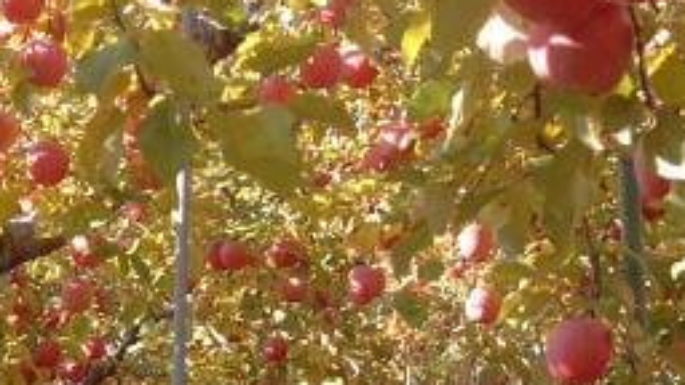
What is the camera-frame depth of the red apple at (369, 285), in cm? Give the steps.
Edge pixels: (365, 264), (365, 305)
Actual size parallel to the image plane ≈ 13.3 cm
Size in pixels = 305 − 264 = 41 px
Focal length ≈ 1140 px
Distance from the camera = focal length × actual size ÷ size in pixels = 1140 × 13.3 ÷ 41 = 369.8 cm
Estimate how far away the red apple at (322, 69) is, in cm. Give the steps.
Edge pixels: (320, 44), (320, 89)
Actual size parallel to the image plane ≈ 8.9 cm
Size in pixels = 89 − 44 = 45 px
Distance from the camera = focal length × actual size ÷ size in pixels = 1140 × 8.9 ÷ 45 = 225.5 cm
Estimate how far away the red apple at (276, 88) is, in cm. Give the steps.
Edge pixels: (257, 88), (296, 88)
Actual size parallel to the image plane ≈ 7.2 cm
Size in pixels = 296 − 257 = 39 px
Distance from the camera = focal length × actual size ÷ size in pixels = 1140 × 7.2 ÷ 39 = 210.5 cm
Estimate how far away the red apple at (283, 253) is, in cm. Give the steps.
Edge pixels: (266, 254), (304, 254)
Actual size parallel to the image plane ≈ 14.8 cm
Size in pixels = 304 − 266 = 38 px
Distance from the camera = focal length × actual size ÷ size in pixels = 1140 × 14.8 ÷ 38 = 444.0 cm
